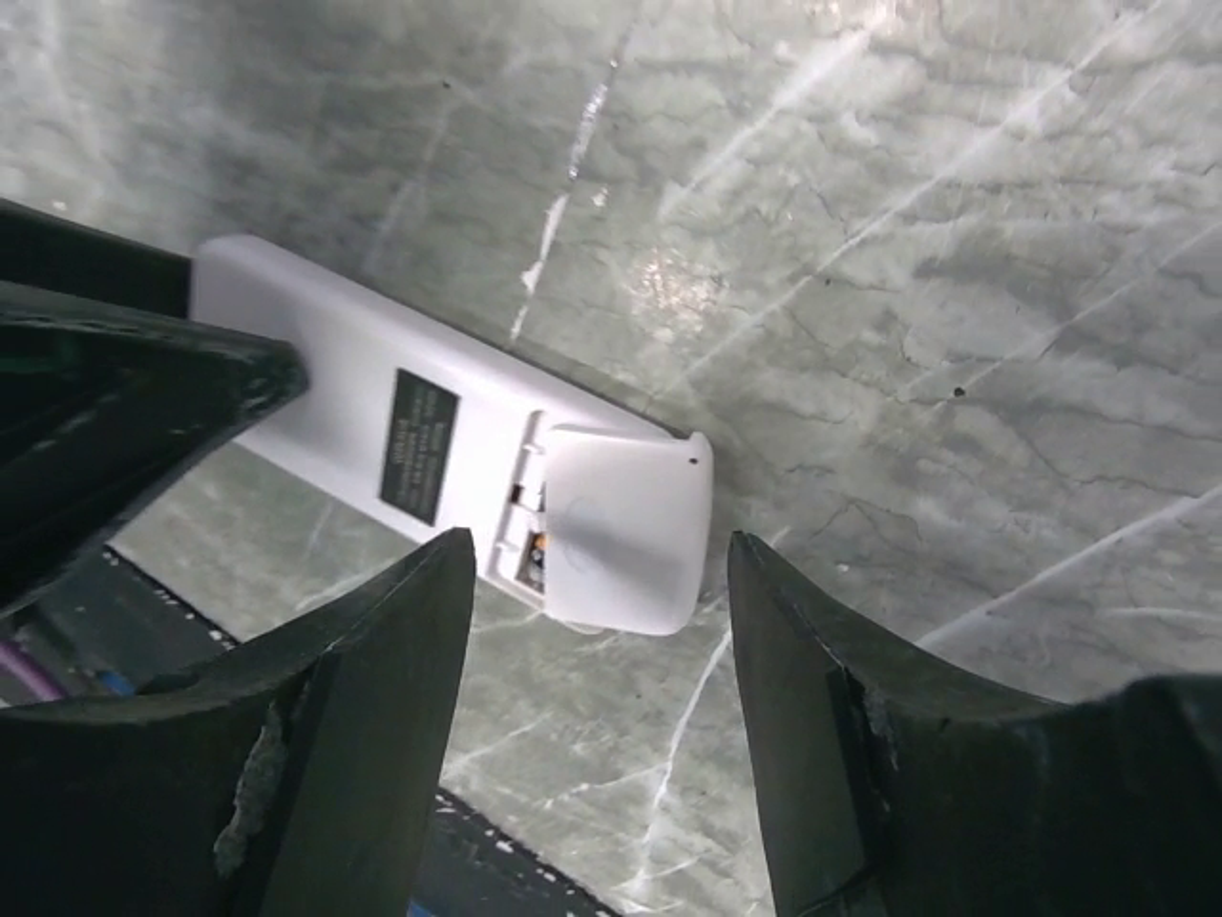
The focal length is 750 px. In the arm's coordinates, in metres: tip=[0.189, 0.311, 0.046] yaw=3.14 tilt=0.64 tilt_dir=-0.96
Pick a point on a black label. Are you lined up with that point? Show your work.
Black label: pixel (426, 409)
Spot straight below the gripper: (630, 516)
Offset right in the picture: about -0.049 m
Offset up in the picture: about 0.019 m
Picture right, in the arm's axes = (cos(yaw), sin(yaw)) = (cos(3.14), sin(3.14)) = (-1.000, 0.002)
Picture up, in the arm's axes = (-sin(yaw), cos(yaw)) = (-0.002, -1.000)
Move = offset right * picture right + offset up * picture up = -0.049 * (-1.000, 0.002) + 0.019 * (-0.002, -1.000) = (0.049, -0.019) m
Target = tip + move = (0.189, 0.311) + (0.049, -0.019) = (0.238, 0.292) m
Length of the move = sqrt(0.049^2 + (-0.019)^2) = 0.053 m
Lined up (within 0.02 m)? 0.053 >= 0.02, so no
